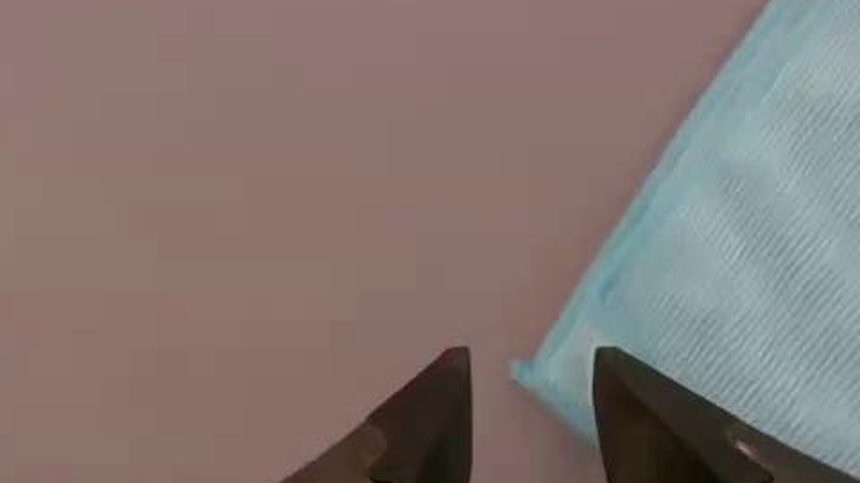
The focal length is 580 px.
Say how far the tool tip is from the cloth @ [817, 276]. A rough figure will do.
Around 9 cm

